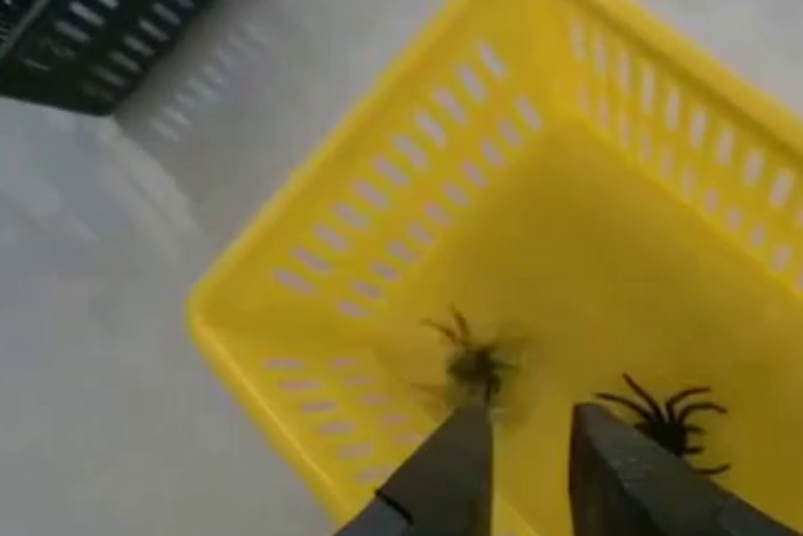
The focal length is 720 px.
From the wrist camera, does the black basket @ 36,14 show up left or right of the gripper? left
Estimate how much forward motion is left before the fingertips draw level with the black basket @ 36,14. 4.6 inches
